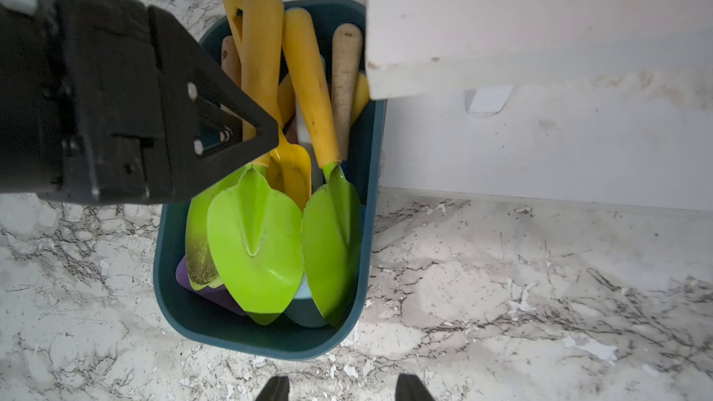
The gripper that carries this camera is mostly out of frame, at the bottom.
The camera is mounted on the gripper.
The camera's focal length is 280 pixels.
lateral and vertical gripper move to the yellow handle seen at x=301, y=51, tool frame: left: 0.024 m, up: 0.107 m
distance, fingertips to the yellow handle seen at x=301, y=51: 0.188 m
